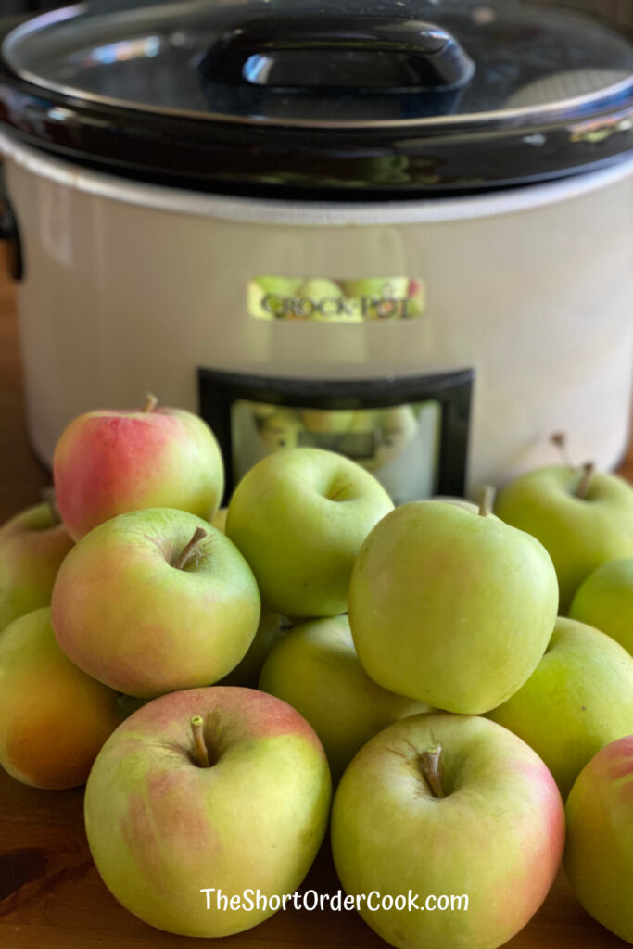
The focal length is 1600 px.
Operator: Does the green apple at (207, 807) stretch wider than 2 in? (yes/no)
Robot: Yes
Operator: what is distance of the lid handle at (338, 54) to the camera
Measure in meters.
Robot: 0.648 m.
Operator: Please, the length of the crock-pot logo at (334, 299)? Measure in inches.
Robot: That's around 2.9 in.
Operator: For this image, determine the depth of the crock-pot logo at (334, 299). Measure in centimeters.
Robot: I'd estimate 67.4 cm.
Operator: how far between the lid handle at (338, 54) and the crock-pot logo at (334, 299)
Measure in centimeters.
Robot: The distance is about 10.0 cm.
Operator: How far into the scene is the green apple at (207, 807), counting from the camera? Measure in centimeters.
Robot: 49.0 cm.
